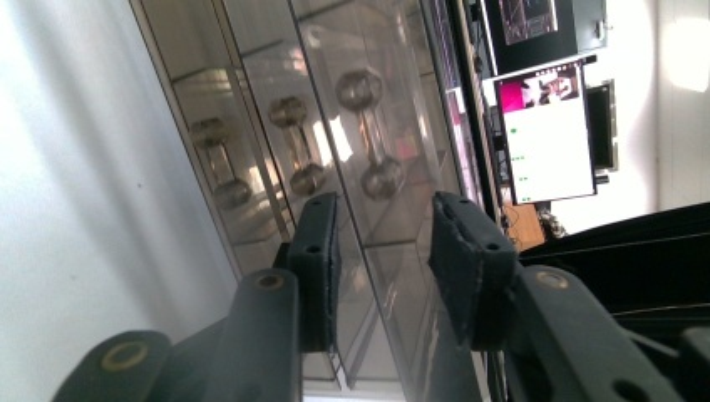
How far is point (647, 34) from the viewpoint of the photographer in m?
2.94

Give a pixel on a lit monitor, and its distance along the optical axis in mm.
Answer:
[548,133], 1489 mm

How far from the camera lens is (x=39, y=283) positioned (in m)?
0.10

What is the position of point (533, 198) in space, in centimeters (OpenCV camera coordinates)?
(78.7, -0.9, 159.5)

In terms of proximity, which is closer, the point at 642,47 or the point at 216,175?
the point at 216,175

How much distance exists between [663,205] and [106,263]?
169.54 inches

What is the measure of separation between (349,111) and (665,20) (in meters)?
3.97

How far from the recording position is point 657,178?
128.08 inches

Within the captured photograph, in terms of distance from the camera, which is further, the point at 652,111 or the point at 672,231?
the point at 652,111

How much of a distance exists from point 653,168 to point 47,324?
419.7 cm

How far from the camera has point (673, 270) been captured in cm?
103.3

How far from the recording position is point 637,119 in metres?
3.16

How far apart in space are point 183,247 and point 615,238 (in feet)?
4.58

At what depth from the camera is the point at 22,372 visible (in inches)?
3.60

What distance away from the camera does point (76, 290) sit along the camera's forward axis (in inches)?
4.13

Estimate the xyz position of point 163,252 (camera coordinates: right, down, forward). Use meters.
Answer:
(-0.070, 0.019, 0.133)

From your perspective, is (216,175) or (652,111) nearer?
(216,175)

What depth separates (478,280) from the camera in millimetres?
73
